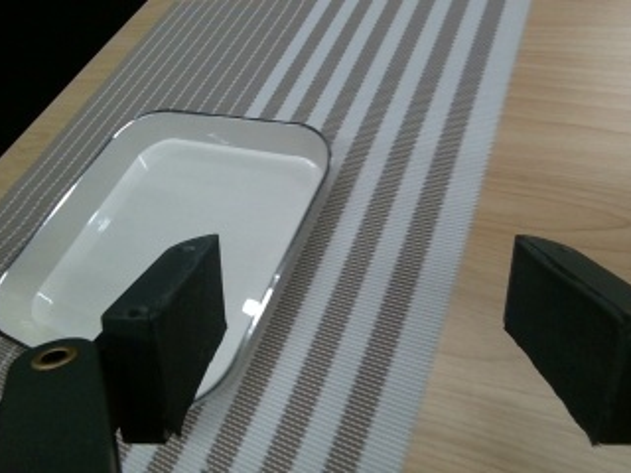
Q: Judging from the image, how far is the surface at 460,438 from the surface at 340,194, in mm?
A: 122 millimetres.
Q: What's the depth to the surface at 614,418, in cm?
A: 6.7 centimetres.
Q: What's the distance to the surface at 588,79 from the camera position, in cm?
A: 21.2 centimetres.
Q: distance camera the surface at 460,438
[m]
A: 0.145 metres.
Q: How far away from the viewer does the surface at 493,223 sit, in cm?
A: 18.4 centimetres.
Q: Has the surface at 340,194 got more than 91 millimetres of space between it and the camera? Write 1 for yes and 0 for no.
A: 1
